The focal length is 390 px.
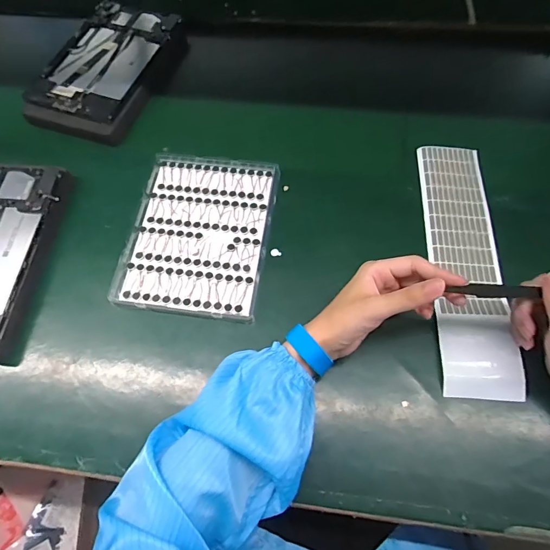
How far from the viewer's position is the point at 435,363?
40.7cm

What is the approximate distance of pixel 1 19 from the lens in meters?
1.15

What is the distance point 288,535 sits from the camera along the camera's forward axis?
0.52 metres

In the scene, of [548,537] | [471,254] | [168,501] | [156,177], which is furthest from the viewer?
[156,177]

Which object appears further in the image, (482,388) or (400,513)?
(482,388)

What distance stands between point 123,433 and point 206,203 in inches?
11.02

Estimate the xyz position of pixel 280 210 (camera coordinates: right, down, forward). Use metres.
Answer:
(0.007, -0.080, 0.486)

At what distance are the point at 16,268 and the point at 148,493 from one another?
29.4 cm

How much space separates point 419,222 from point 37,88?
56.7 cm

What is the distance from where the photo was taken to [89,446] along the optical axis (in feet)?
1.27

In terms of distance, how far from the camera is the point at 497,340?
404 millimetres

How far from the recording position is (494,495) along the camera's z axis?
0.36 meters

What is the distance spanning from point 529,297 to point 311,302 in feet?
0.68

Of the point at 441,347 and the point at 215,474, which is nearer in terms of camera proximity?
the point at 215,474

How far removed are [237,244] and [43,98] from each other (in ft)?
1.21

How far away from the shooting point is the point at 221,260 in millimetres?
462

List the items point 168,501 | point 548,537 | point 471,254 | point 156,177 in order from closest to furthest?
point 168,501 < point 548,537 < point 471,254 < point 156,177

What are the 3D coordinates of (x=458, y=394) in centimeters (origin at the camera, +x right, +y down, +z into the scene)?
(18.7, 12.1, 39.5)

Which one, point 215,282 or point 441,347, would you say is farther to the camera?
point 215,282

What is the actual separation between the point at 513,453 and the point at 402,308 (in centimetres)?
19.4

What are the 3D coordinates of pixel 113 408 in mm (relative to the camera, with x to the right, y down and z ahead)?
(-168, 138, 403)

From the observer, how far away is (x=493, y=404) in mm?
389

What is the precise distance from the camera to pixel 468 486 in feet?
1.20
